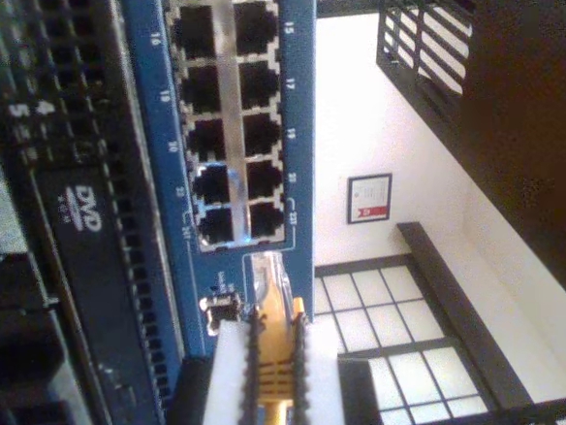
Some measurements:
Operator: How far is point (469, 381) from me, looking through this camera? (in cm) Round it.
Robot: About 371 centimetres.
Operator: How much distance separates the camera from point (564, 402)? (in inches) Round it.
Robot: Point (564, 402) sits about 12 inches away.
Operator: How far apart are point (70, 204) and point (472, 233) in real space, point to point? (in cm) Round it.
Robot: Just about 506 centimetres.
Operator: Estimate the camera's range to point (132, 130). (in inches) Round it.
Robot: 5 inches or so.
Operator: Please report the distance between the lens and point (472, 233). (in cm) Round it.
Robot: Around 494 centimetres.
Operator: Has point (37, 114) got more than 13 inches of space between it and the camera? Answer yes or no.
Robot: No.
